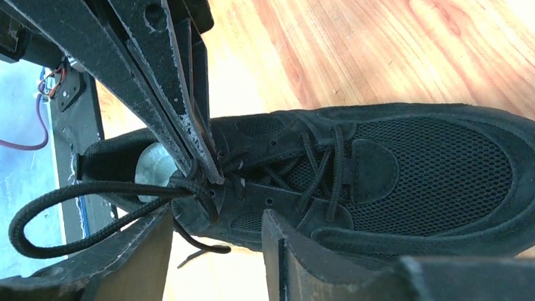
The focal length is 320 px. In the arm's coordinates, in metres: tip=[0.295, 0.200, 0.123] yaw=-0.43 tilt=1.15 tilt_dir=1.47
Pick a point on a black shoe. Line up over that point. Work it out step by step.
Black shoe: at (398, 179)
Spot straight below the gripper: (248, 215)
Gap right in the image: about 0.072 m
Gap up in the image: about 0.014 m
Image right, in the arm's axes = (cos(yaw), sin(yaw)) = (cos(-0.43), sin(-0.43)) = (0.909, -0.417)
Image up, in the arm's axes = (-sin(yaw), cos(yaw)) = (0.417, 0.909)
Move = gap right * image right + gap up * image up = 0.072 * (0.909, -0.417) + 0.014 * (0.417, 0.909) = (0.071, -0.017) m
New position = tip + move = (0.295, 0.200) + (0.071, -0.017) = (0.366, 0.183) m
Distance to move = sqrt(0.071^2 + (-0.017)^2) = 0.073 m
Lined up already (within 0.02 m)? 0.073 >= 0.02, so no
